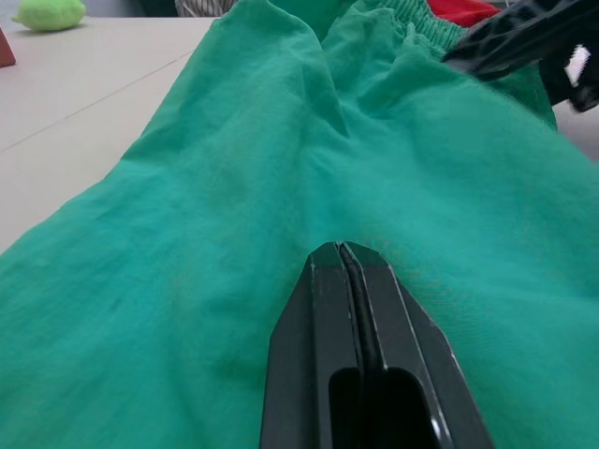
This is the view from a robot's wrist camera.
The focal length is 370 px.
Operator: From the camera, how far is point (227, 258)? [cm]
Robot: 9.0 centimetres.
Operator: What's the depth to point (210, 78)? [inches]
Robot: 5.9 inches.
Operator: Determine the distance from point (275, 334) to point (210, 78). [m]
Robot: 0.120 metres.
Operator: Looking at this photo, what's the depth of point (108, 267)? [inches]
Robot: 3.7 inches.
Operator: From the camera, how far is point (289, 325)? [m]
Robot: 0.064 metres.
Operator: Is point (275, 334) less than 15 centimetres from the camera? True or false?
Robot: True.
